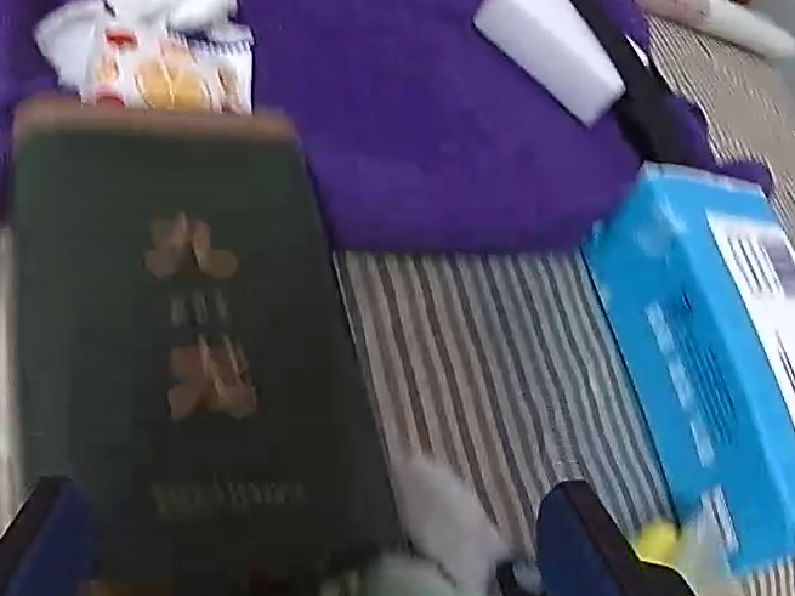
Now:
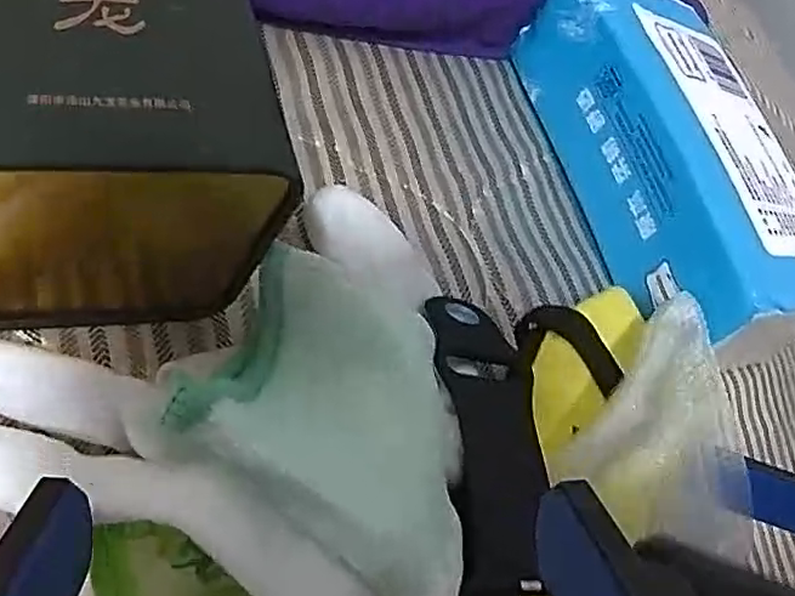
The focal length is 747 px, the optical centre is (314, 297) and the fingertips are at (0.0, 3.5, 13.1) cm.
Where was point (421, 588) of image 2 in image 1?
out of view
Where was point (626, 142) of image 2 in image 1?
[693, 368]
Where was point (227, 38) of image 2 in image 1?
[333, 407]
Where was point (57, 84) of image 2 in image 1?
[177, 471]
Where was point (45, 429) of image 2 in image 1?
out of view
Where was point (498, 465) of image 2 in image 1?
out of view
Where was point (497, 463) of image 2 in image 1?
out of view
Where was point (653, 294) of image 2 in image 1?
[706, 510]
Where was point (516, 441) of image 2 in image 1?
out of view
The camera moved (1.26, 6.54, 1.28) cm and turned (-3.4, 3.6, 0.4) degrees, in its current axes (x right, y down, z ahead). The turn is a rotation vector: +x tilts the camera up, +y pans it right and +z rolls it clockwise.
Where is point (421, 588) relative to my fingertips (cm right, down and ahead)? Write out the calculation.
Match in image 1: out of view, so can't triangulate
Estimated depth ≈ 12.8 cm
Right of the camera ≈ 2.0 cm
Down from the camera ≈ 5.3 cm
Offset = (right, down, depth) − fingertips = (2.0, 5.3, 12.8) − (0.0, 3.5, 13.1) = (2.0, 1.8, -0.3) cm
Between the fingers? maybe
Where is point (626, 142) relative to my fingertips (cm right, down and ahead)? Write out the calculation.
Match in image 1: (693, 368)
Lens distortion: too large to triangulate
Estimated depth ≈ 24.5 cm
Right of the camera ≈ 11.1 cm
Down from the camera ≈ -5.5 cm
Offset = (right, down, depth) − fingertips = (11.1, -5.5, 24.5) − (0.0, 3.5, 13.1) = (11.1, -9.0, 11.4) cm
Between the fingers? no
